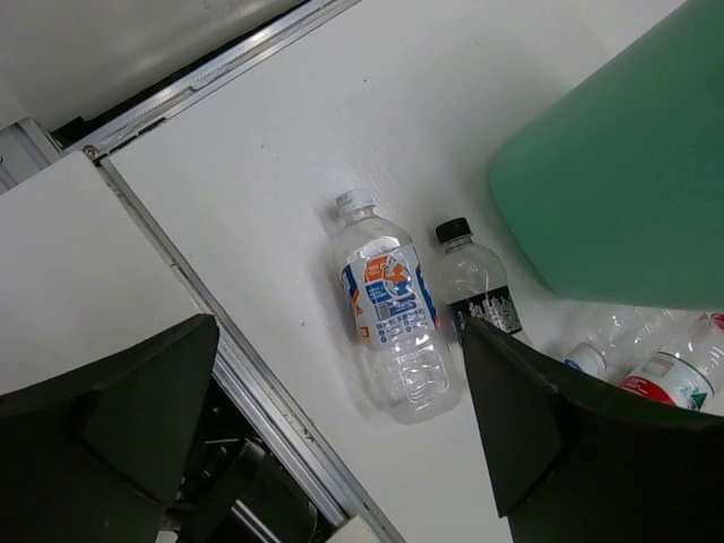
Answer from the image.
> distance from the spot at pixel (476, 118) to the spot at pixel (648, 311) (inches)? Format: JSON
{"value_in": 10.7}
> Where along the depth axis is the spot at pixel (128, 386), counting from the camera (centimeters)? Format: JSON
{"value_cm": 9.4}
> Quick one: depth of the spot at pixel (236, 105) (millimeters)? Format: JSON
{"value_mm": 395}
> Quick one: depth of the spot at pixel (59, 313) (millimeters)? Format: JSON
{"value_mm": 352}
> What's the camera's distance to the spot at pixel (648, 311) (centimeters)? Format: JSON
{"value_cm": 46.2}
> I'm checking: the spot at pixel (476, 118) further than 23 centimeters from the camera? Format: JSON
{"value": true}
